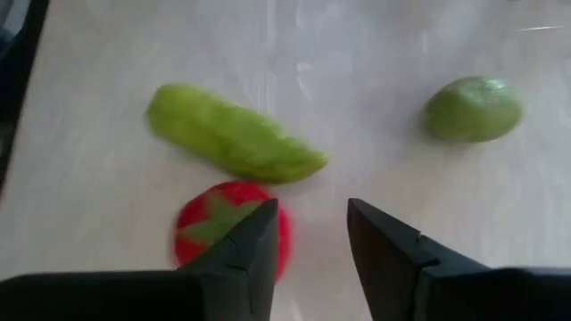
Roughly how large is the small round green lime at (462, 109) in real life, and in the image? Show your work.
Real size ≈ 5.9 cm
Edges: (426, 109), (522, 109)
Size in pixels = 522 − 426 = 96 px
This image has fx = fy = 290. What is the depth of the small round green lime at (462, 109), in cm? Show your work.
Distance = focal length × real size / size in pixels = 290 × 5.9 / 96 = 17.8 cm
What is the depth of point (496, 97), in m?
0.177
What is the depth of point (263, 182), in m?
0.195
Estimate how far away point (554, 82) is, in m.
0.215
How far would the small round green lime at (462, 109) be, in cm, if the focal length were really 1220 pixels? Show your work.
Distance = focal length × real size / size in pixels = 1220 × 5.9 / 96 = 75.0 cm
